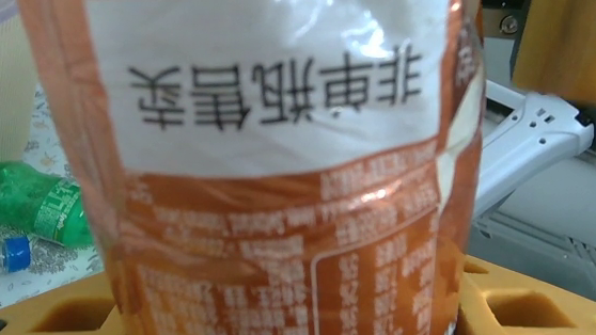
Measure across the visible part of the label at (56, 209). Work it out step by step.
Physical span ≈ 2.7 cm
Edge pixels: (42, 203), (68, 215)
Apparent span = √((68 − 42)² + (215 − 203)²) = 29 px
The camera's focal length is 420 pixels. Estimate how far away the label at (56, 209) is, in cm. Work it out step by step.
Distance from the camera = focal length × physical span / apparent span = 420 × 2.7 / 29 = 39.1 cm
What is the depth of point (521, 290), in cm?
7.1
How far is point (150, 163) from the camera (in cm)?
5.1
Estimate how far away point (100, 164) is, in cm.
5.3
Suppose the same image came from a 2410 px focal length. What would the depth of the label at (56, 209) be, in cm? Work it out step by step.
Distance from the camera = focal length × physical span / apparent span = 2410 × 2.7 / 29 = 224.4 cm
